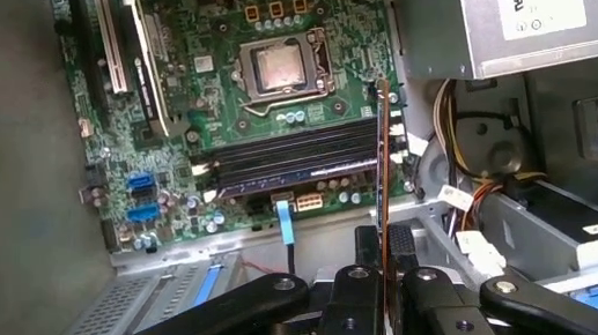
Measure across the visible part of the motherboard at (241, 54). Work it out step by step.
Physical span ≈ 24.5 cm
Edge pixels: (69, 83), (389, 31)
Span in the image = √((389 - 69)² + (83 - 31)²) = 324 px
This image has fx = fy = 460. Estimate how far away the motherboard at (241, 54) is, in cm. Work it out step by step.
Distance = focal length × physical span / span in the image = 460 × 24.5 / 324 = 34.8 cm
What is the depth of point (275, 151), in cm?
35.1
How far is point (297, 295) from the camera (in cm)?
10.5
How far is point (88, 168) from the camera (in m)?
0.337
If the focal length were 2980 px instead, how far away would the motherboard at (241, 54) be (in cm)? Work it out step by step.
Distance = focal length × physical span / span in the image = 2980 × 24.5 / 324 = 225.3 cm
